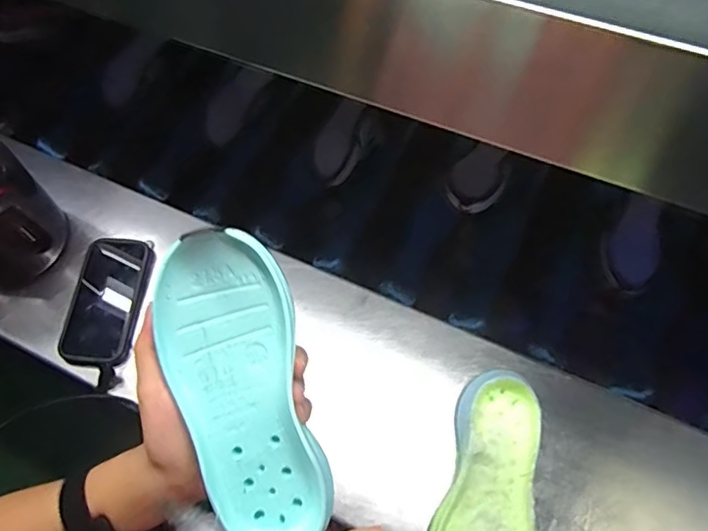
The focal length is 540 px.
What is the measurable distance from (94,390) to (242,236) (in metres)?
0.40

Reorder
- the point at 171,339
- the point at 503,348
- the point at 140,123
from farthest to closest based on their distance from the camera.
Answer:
1. the point at 140,123
2. the point at 503,348
3. the point at 171,339

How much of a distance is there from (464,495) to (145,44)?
76.0 centimetres

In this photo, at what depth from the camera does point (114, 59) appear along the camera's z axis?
828 mm

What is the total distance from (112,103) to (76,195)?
0.659 ft

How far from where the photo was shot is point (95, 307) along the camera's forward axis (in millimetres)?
635

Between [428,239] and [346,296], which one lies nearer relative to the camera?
[346,296]

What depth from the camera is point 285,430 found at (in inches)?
12.48

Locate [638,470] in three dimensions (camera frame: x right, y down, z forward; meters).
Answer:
(0.283, 0.205, 0.569)

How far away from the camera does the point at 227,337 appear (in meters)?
0.31

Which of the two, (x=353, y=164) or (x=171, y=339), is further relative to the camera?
(x=353, y=164)

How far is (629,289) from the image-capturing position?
0.67 m

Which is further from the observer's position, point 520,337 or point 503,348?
point 520,337

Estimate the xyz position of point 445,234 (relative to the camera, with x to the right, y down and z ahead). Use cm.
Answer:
(12.4, -4.3, 75.3)

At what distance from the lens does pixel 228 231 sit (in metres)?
0.29

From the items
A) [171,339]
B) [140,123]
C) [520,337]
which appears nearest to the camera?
[171,339]

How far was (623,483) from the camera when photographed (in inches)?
22.13

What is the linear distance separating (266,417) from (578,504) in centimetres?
38.4

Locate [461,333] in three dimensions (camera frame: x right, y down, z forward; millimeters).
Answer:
(118, 76, 619)

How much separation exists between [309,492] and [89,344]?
0.41m

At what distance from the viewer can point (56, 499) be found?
337 millimetres

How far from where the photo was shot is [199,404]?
1.021 feet
